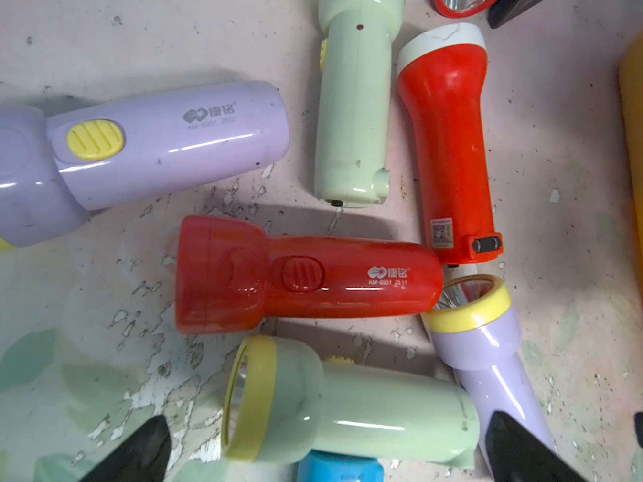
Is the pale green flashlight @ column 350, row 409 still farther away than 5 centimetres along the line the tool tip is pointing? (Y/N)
N
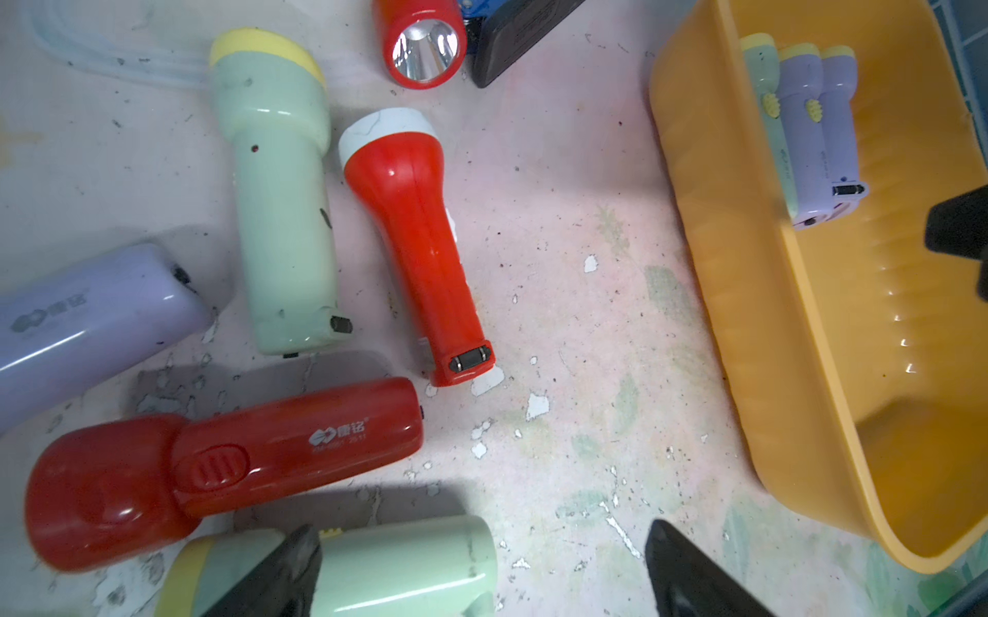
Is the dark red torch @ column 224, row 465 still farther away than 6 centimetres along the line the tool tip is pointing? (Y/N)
N
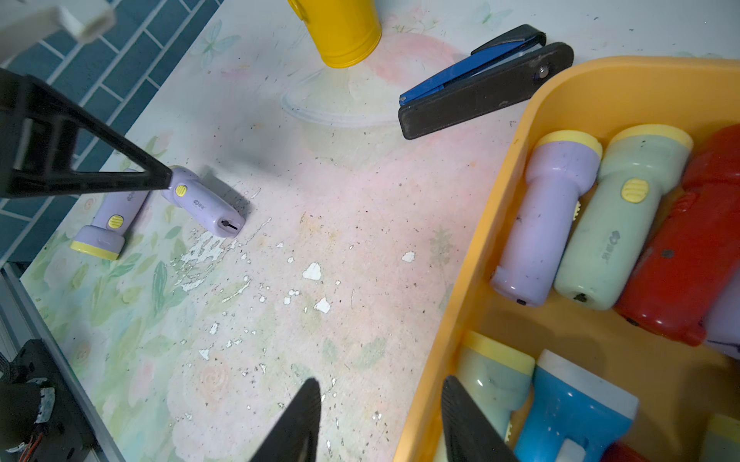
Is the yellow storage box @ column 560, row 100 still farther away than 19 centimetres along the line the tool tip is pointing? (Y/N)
N
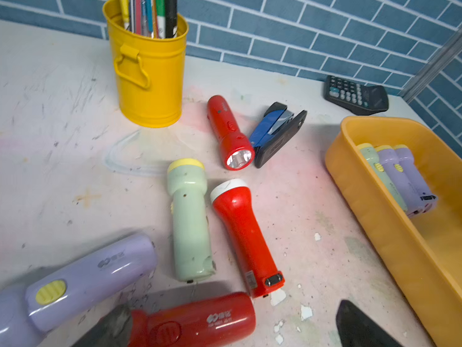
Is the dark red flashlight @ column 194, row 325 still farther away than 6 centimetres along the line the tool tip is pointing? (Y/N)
N
